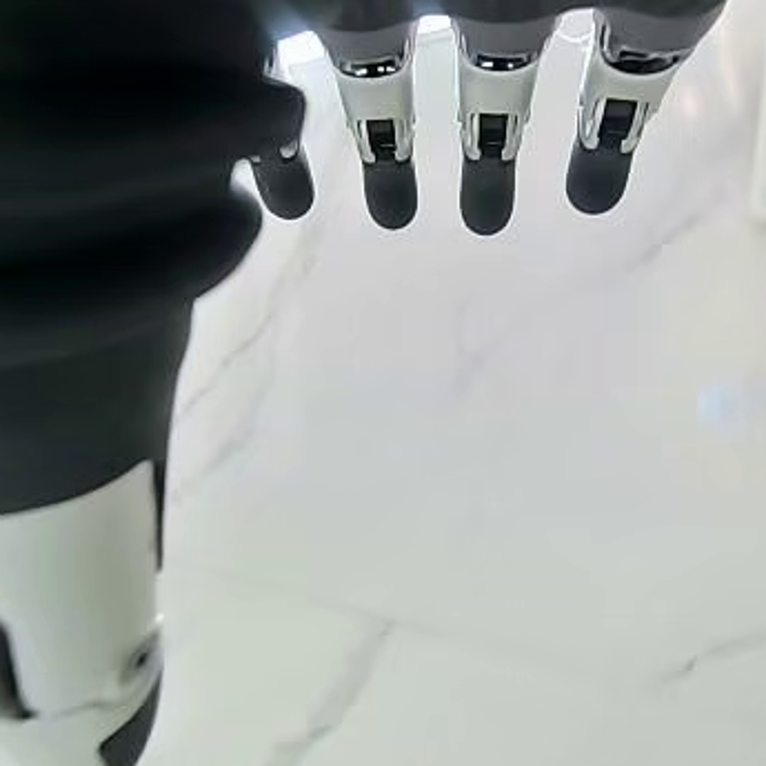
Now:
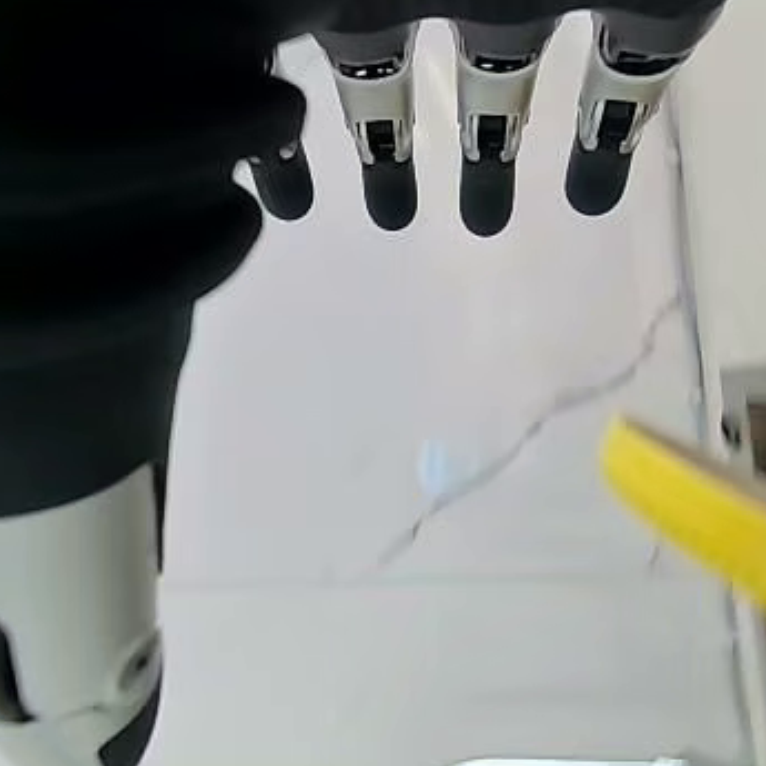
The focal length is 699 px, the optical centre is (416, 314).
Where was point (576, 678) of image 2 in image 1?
out of view
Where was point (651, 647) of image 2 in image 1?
out of view
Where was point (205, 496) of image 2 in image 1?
[517, 600]
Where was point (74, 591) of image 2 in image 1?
on the gripper
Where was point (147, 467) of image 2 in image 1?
on the gripper
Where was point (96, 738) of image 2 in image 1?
on the gripper
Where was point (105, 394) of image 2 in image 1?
on the gripper
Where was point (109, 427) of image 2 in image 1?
on the gripper
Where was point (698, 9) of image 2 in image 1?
on the gripper
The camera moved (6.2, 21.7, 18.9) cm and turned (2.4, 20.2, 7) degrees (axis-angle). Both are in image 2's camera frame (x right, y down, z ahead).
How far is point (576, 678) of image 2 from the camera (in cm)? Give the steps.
In image 1: out of view, so can't triangulate
Estimated depth ~ 59.4 cm
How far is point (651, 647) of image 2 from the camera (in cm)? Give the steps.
In image 1: out of view, so can't triangulate
Estimated depth ~ 58.6 cm
